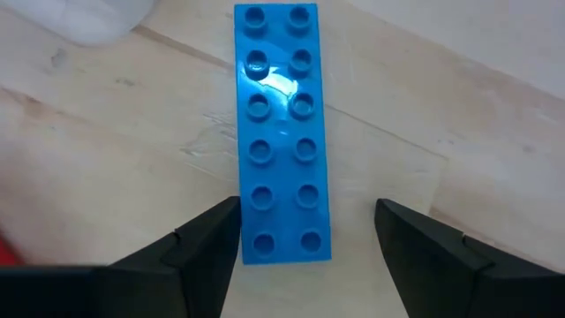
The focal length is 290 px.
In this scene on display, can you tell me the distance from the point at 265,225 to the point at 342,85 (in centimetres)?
6.0

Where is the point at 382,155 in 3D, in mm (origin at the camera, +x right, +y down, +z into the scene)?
(38, -2, 110)

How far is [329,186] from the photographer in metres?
0.108

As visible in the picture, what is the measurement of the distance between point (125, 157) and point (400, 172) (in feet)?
0.335

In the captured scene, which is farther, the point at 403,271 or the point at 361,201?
the point at 361,201

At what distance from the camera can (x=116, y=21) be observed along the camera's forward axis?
4.18 inches

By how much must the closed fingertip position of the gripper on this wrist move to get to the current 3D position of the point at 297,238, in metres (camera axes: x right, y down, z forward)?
(-0.006, 0.006, -0.016)

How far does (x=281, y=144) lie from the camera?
0.096 m

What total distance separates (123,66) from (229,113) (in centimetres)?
4.3

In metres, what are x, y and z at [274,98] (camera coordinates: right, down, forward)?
(-0.003, -0.021, 0.097)

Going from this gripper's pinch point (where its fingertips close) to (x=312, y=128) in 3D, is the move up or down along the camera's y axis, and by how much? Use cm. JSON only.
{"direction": "up", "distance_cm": 2.9}

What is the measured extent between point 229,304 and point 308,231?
0.041m

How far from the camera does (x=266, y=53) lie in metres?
0.097

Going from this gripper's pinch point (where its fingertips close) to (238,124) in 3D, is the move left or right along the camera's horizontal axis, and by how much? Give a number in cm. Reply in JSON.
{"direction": "left", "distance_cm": 2.5}

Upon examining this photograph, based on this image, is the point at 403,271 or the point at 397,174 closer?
the point at 403,271

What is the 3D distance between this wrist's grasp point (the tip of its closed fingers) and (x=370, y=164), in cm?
2.8

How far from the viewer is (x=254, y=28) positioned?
0.096m

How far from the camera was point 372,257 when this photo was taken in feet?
0.354

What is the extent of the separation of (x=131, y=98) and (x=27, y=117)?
0.120 feet

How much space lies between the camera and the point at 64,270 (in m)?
0.035

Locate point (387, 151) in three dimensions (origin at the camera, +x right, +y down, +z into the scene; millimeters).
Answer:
(40, -4, 110)

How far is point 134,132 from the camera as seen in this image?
0.105 meters

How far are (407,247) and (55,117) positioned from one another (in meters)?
0.127

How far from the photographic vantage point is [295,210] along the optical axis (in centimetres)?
9.4
